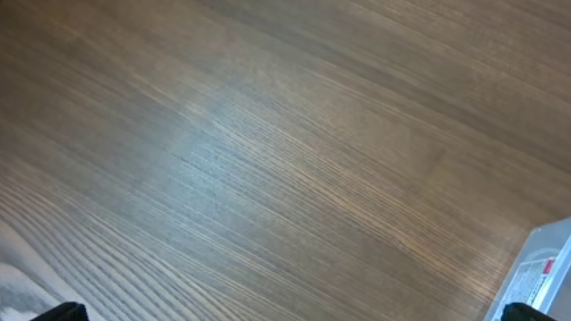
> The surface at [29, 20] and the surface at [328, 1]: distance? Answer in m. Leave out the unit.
0.310
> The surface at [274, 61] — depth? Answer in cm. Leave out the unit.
42.8
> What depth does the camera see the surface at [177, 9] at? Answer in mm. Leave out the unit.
448
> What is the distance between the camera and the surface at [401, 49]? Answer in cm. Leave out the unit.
42.7
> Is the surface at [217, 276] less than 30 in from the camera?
yes
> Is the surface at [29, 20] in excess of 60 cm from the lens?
no
